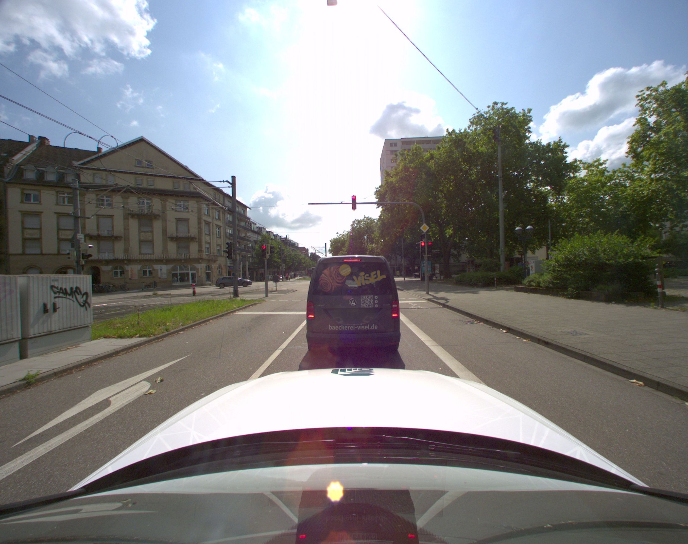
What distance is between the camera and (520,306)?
883 cm

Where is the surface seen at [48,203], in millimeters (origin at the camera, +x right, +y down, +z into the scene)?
(-43209, -9519, 37006)

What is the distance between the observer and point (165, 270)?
139 ft

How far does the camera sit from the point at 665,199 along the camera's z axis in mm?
28574

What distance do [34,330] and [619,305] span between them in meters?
14.4

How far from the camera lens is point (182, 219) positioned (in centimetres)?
4358

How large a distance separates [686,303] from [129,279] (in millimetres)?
55297

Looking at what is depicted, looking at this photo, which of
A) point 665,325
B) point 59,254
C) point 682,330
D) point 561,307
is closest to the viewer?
point 682,330

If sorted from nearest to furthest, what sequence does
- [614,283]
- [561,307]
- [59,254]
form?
[561,307] < [614,283] < [59,254]

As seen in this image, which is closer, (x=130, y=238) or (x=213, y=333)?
(x=213, y=333)

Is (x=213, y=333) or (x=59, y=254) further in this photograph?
(x=59, y=254)

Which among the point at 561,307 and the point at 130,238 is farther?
the point at 130,238

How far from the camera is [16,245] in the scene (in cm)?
3557

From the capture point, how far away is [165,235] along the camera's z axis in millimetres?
42599

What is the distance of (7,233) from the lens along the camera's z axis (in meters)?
35.2

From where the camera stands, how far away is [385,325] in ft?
13.9

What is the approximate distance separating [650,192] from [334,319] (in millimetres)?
43860

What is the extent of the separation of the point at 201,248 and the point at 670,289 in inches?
2050

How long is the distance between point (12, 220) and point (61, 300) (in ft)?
169

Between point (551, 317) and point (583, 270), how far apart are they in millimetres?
5114

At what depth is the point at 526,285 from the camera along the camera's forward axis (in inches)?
522

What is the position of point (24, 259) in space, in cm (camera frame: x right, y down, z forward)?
(-4518, -143, 3582)

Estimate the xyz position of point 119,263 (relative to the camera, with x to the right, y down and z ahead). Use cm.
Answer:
(-3575, -111, 4005)
